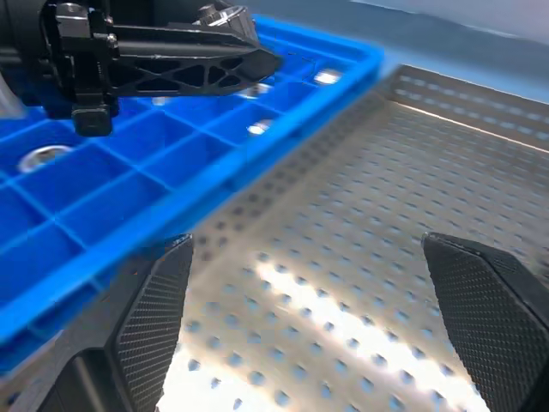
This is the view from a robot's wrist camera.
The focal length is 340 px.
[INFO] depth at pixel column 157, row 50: 130 mm
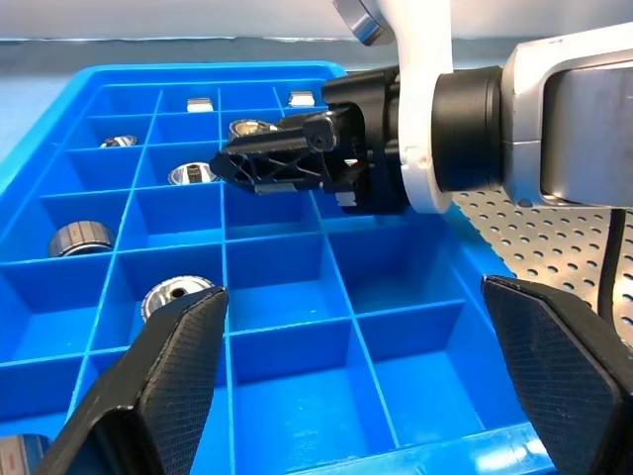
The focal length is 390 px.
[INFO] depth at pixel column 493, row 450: 111 mm
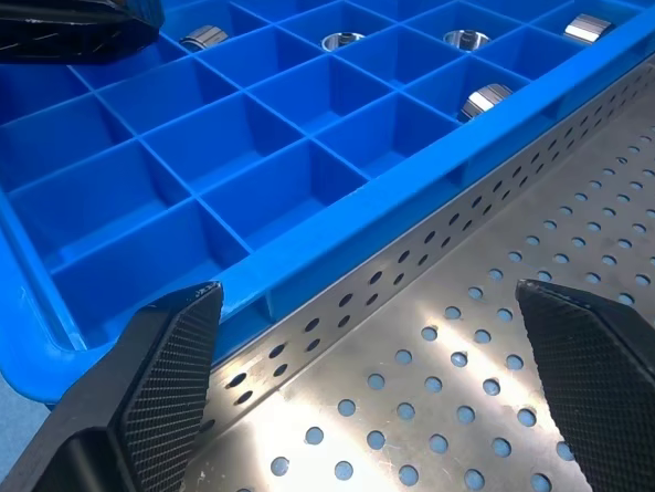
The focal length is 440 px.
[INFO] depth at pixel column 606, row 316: 75 mm
